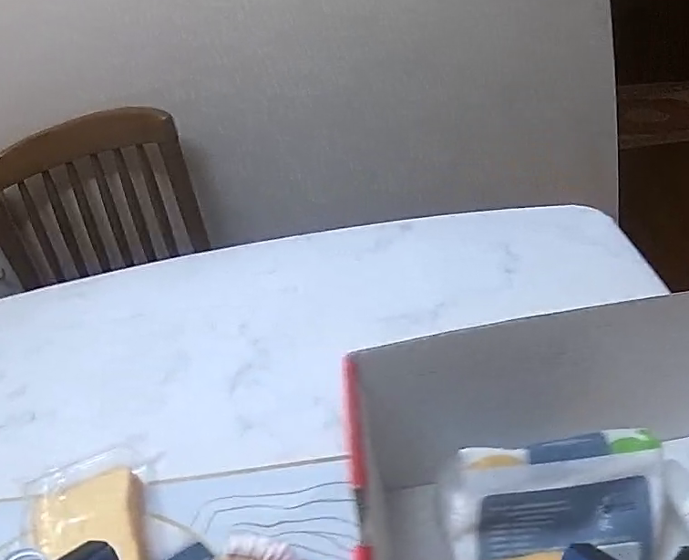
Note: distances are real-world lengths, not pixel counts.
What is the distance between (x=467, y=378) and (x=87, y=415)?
321 millimetres

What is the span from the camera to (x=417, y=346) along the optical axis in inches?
12.88

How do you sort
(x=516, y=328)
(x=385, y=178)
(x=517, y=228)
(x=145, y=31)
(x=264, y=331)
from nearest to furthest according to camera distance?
(x=516, y=328) → (x=264, y=331) → (x=517, y=228) → (x=145, y=31) → (x=385, y=178)

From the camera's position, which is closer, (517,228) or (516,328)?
(516,328)

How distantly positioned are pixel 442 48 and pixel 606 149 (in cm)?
40.5

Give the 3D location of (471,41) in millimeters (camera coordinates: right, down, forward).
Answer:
(235, -454, 1212)

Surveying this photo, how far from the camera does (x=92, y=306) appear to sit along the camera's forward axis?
0.648 metres

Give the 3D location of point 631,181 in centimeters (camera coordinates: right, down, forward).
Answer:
(97.5, -36.6, 217.7)

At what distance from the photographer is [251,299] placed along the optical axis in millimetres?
591

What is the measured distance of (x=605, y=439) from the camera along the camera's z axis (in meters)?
0.306

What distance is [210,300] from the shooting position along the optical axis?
605 millimetres

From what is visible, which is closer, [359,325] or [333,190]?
[359,325]

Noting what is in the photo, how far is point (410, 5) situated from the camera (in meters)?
1.174

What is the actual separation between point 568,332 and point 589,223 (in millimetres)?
291

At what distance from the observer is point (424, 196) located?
1377 millimetres

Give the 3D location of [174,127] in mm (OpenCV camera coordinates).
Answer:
(-299, -278, 1167)

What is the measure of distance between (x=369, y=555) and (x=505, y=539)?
0.291ft

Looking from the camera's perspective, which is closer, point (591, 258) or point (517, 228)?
point (591, 258)

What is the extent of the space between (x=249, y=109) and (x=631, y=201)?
53.83 inches

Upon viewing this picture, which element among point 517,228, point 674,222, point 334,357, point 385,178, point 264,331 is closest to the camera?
point 334,357

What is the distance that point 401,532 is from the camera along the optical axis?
1.150ft

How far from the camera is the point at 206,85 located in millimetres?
1233

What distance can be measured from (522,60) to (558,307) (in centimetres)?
87.9
